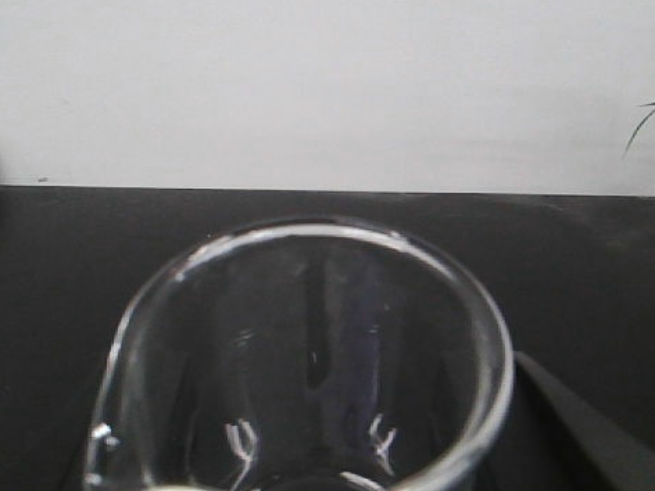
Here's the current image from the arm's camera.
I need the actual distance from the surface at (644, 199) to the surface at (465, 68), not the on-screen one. 32.0 cm
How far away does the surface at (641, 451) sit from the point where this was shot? 8.9 cm
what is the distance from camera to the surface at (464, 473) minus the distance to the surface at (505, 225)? -75.4 cm
